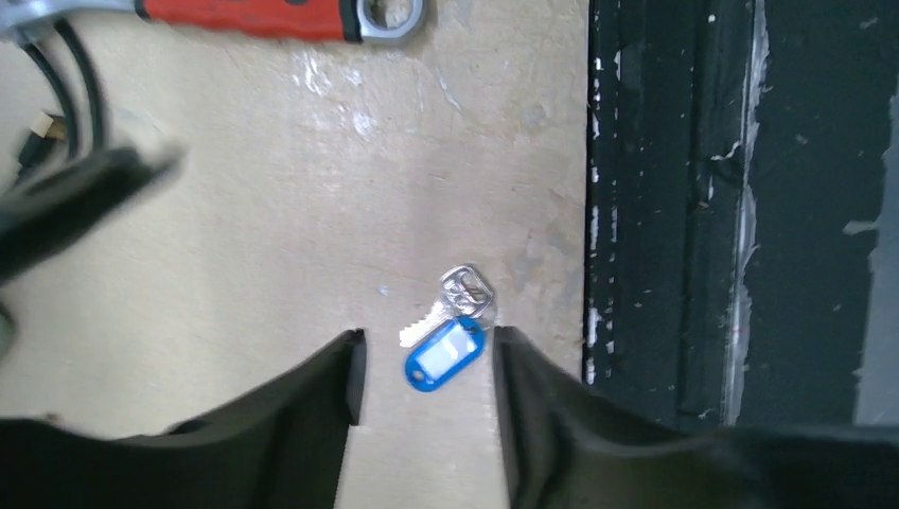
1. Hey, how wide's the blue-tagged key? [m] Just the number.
0.023
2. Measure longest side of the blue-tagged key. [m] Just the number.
0.047
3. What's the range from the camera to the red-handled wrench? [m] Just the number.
0.202
